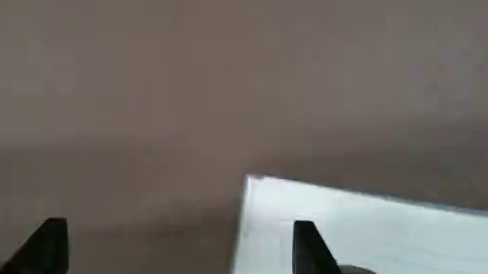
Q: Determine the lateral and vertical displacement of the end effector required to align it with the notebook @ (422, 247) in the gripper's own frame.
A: right by 130 mm, down by 38 mm
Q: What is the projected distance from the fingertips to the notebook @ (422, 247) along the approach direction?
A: 54 mm
